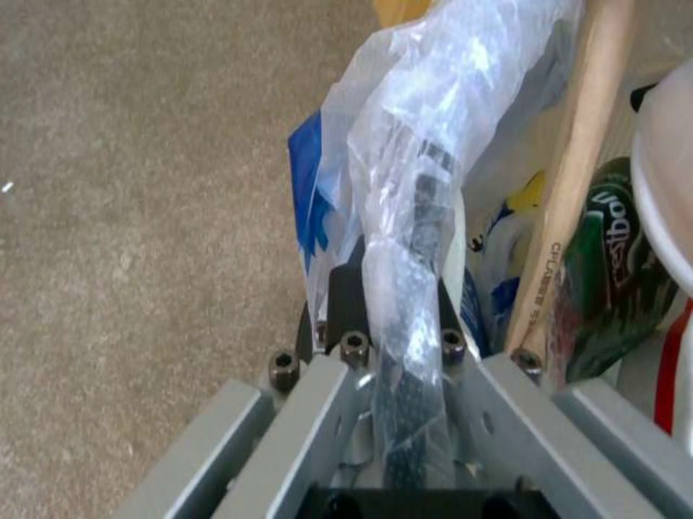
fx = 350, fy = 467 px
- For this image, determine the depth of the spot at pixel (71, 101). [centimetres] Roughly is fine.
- approximately 44 cm
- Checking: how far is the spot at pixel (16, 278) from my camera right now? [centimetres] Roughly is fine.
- approximately 37 cm
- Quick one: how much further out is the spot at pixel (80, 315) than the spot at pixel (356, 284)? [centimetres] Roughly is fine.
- approximately 26 cm
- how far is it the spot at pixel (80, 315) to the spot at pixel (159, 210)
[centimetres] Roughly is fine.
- approximately 12 cm
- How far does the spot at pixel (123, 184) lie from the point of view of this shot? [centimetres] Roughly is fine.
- approximately 43 cm
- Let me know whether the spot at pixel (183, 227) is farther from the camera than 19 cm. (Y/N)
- Y
